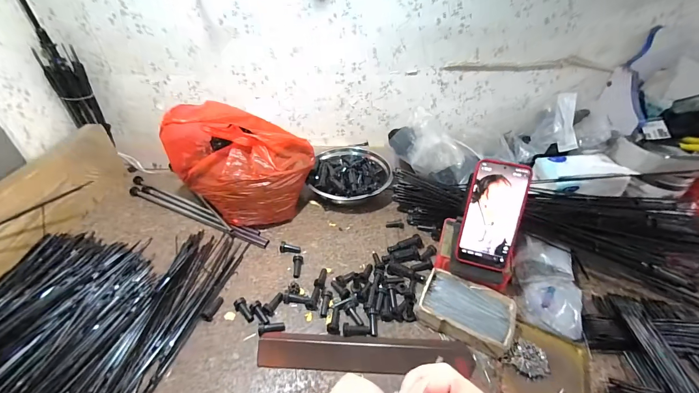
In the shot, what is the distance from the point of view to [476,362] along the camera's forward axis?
43.0cm

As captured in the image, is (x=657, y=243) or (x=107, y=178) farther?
(x=107, y=178)

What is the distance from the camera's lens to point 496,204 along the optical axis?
1.529 ft

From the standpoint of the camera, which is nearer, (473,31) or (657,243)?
(657,243)

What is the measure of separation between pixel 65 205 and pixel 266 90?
1.496ft

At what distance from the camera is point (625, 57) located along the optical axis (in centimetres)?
69.4

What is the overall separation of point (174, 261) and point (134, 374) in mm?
183

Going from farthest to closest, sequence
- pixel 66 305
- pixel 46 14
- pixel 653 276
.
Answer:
1. pixel 46 14
2. pixel 653 276
3. pixel 66 305

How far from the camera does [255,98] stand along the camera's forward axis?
73.5cm

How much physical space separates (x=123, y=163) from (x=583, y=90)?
1165 millimetres

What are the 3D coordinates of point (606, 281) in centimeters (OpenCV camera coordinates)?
(45.9, 15.2, 54.8)

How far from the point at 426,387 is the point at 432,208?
0.451 metres

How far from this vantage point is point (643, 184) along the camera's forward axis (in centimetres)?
65.8

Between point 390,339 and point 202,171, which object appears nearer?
point 390,339

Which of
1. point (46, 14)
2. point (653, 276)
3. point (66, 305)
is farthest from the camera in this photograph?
point (46, 14)

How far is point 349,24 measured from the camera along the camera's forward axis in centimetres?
63.3

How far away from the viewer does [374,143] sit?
80.9 cm

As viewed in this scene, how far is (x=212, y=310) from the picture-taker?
0.482 meters

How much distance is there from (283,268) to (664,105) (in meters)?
0.874

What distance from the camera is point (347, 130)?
0.790 m

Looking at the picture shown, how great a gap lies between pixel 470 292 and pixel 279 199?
37.4 centimetres

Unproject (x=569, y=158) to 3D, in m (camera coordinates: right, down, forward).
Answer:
(0.470, -0.081, 0.657)

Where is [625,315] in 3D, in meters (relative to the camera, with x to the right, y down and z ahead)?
(0.407, 0.176, 0.452)
